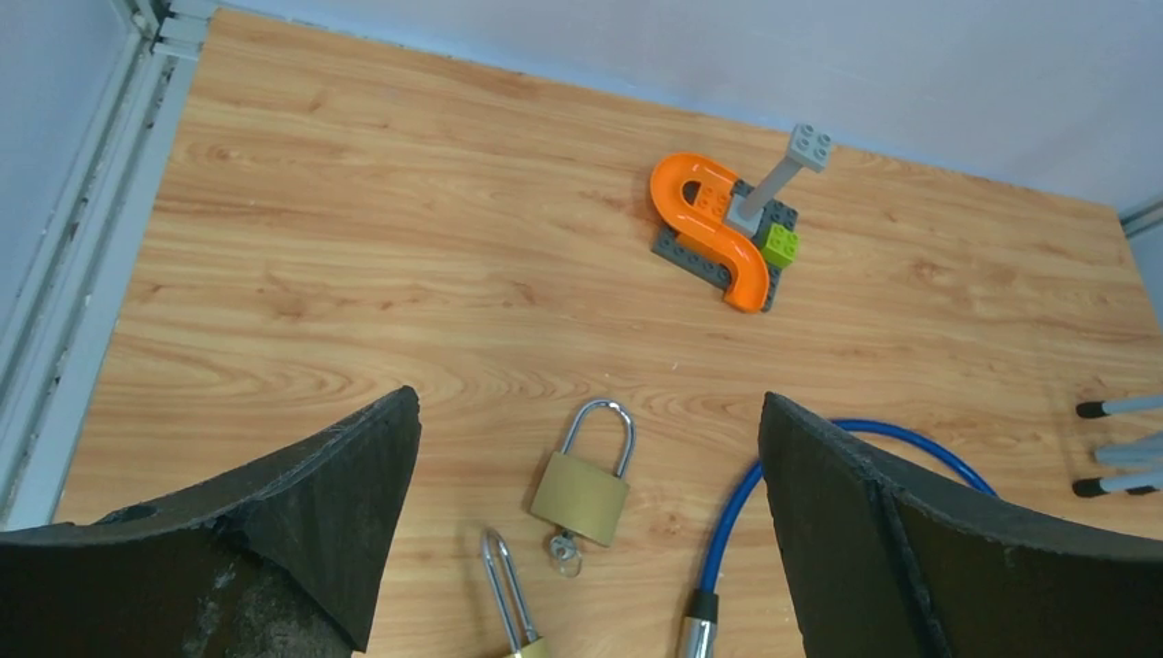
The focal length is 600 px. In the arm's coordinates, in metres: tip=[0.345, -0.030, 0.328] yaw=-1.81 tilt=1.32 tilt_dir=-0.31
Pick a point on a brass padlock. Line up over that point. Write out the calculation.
Brass padlock: pixel (579, 499)
Spot straight below the gripper: (467, 529)
Error right in the image ~ 0.079 m
Error up in the image ~ 0.022 m
Image right, in the arm's axes = (cos(yaw), sin(yaw)) = (cos(-1.81), sin(-1.81)) = (-0.237, -0.972)
Image up, in the arm's axes = (-sin(yaw), cos(yaw)) = (0.972, -0.237)
Move = error right * image right + error up * image up = 0.079 * (-0.237, -0.972) + 0.022 * (0.972, -0.237) = (0.003, -0.082) m
New position = tip + move = (0.345, -0.030) + (0.003, -0.082) = (0.348, -0.112) m
Distance to move = sqrt(0.003**2 + (-0.082)**2) = 0.082 m
Lined up to begin with (within 0.02 m)? 0.082 >= 0.02, so no
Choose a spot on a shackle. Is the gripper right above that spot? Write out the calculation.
Shackle: pixel (595, 403)
Spot straight below the gripper: (467, 529)
Error right in the image ~ 0.094 m
Error up in the image ~ 0.101 m
Image right, in the arm's axes = (cos(yaw), sin(yaw)) = (cos(-1.81), sin(-1.81)) = (-0.237, -0.972)
Image up, in the arm's axes = (-sin(yaw), cos(yaw)) = (0.972, -0.237)
Move = error right * image right + error up * image up = 0.094 * (-0.237, -0.972) + 0.101 * (0.972, -0.237) = (0.076, -0.115) m
New position = tip + move = (0.345, -0.030) + (0.076, -0.115) = (0.421, -0.145) m
Distance to move = sqrt(0.076**2 + (-0.115)**2) = 0.138 m
Lined up (within 0.02 m)? 0.138 >= 0.02, so no
